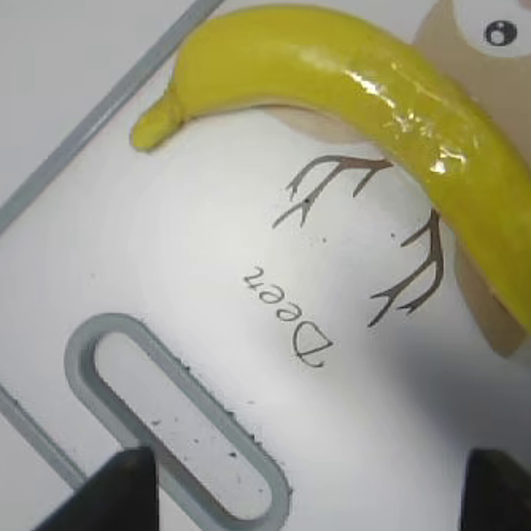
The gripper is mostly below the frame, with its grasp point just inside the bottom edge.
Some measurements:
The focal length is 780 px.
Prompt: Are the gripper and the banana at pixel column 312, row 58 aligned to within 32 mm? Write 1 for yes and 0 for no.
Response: 0

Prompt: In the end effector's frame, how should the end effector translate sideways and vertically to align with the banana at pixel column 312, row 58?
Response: 4 mm right and 56 mm up

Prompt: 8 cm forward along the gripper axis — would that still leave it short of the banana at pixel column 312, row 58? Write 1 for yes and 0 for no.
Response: 1

